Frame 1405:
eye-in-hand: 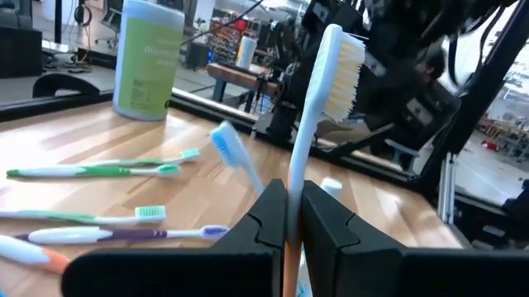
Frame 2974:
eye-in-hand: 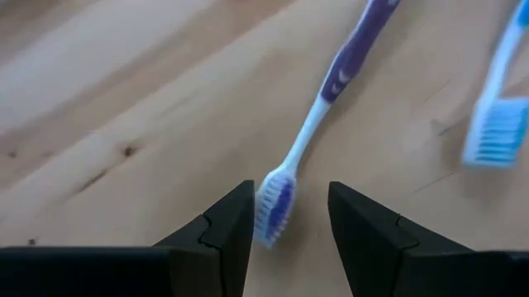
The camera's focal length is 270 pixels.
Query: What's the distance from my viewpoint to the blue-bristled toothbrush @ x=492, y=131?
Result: 4.3 inches
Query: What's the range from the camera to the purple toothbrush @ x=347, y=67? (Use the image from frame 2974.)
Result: 4.9 inches
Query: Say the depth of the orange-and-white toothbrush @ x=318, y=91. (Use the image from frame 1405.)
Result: 3.7 inches
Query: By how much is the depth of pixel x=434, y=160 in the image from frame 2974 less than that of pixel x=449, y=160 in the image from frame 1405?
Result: 19.1 inches
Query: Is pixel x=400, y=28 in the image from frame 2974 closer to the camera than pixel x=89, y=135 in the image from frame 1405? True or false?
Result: true
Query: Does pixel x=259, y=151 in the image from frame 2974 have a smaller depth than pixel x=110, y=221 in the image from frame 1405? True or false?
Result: true
